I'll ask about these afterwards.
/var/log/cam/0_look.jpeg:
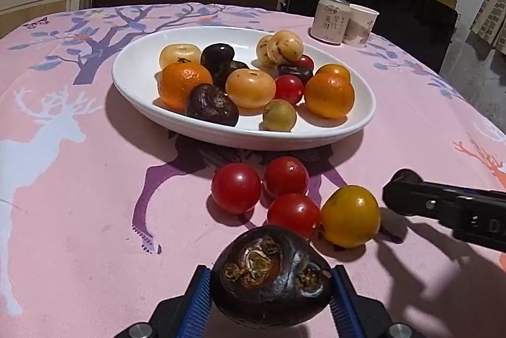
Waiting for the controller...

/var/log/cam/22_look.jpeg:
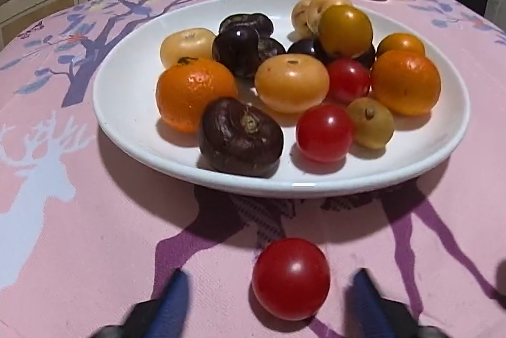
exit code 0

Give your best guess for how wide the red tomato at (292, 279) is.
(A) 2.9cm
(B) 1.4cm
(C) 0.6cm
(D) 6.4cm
(A) 2.9cm
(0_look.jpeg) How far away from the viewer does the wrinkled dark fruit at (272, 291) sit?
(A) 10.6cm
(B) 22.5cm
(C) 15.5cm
(A) 10.6cm
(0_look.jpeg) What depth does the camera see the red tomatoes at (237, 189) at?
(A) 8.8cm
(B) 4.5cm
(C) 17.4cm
(C) 17.4cm
